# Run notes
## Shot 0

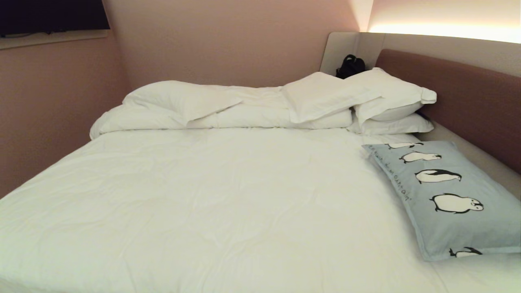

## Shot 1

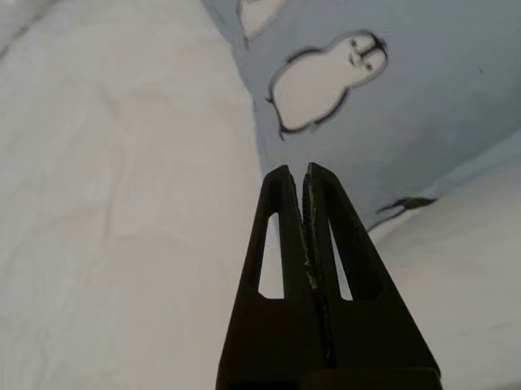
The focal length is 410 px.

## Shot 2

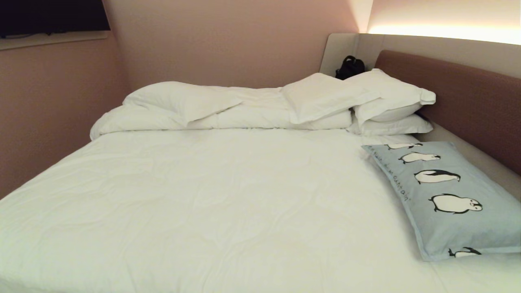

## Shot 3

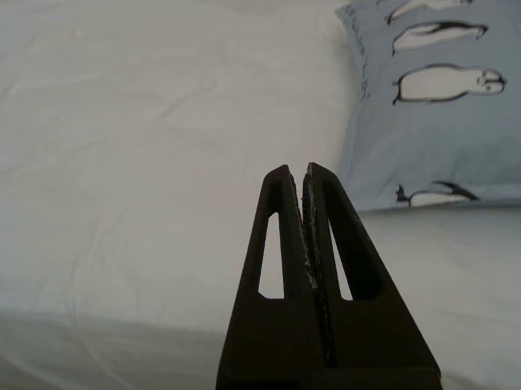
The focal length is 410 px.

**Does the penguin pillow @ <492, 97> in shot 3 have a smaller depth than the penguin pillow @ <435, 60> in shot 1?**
no

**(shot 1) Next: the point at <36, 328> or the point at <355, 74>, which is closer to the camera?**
point at <355, 74>

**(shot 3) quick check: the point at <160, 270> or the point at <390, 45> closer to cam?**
point at <160, 270>

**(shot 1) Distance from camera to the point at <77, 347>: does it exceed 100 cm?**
no

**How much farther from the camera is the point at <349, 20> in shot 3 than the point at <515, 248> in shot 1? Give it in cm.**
42.9

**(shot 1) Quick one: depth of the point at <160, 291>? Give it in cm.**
51.6

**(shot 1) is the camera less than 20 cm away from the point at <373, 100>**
no

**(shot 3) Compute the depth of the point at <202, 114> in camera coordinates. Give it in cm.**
64.5

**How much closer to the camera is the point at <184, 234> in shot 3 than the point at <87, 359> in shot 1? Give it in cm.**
7.1

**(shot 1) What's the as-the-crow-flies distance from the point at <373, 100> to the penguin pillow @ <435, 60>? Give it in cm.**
5.2

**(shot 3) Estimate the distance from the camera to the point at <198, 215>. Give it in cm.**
48.6

